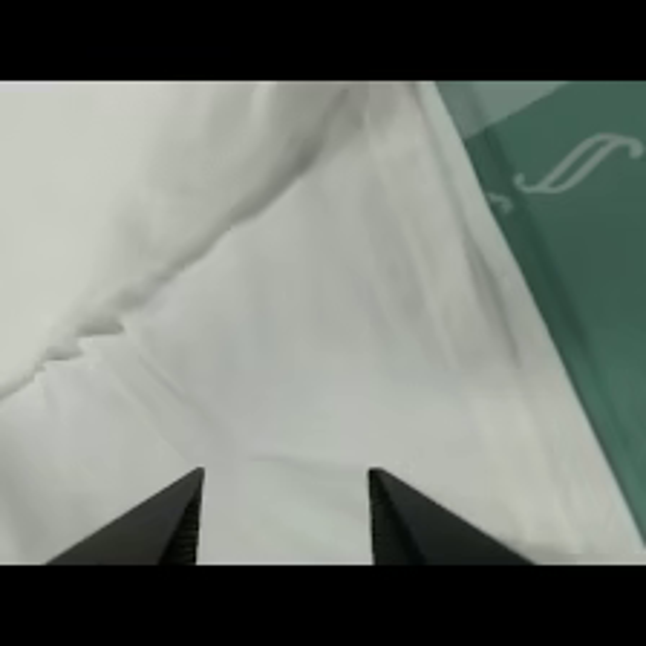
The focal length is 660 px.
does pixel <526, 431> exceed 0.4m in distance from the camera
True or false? False
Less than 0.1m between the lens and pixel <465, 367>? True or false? False
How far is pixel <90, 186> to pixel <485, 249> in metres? ~0.218m
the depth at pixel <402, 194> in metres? ~0.205m
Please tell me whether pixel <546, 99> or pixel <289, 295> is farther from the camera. Pixel <289, 295>
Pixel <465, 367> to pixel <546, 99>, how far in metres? ~0.081m
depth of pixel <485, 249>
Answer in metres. ~0.191m
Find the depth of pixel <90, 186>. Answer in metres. ~0.334m
